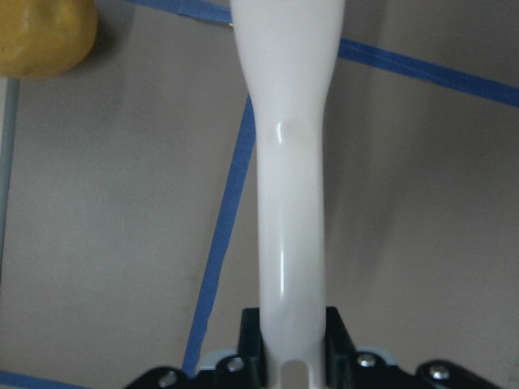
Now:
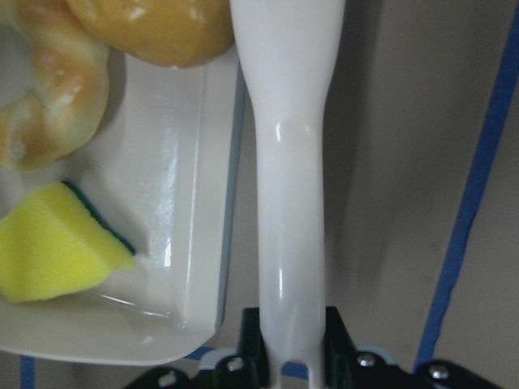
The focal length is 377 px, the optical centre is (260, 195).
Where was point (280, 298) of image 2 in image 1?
moved
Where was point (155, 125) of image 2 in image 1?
out of view
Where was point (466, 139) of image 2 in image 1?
[217, 188]
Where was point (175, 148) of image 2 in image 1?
out of view
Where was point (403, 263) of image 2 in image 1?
[167, 293]
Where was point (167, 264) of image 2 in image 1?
out of view
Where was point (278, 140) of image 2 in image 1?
moved
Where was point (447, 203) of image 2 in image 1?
[202, 241]
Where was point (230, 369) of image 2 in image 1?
on the gripper
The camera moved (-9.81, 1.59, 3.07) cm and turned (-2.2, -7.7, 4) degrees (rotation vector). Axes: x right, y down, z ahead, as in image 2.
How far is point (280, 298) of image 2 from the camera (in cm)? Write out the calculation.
In image 1: it moved, so can't triangulate
Depth by eye: about 13.4 cm
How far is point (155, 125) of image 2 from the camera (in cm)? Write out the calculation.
In image 1: out of view, so can't triangulate
Depth by eye: about 19.2 cm
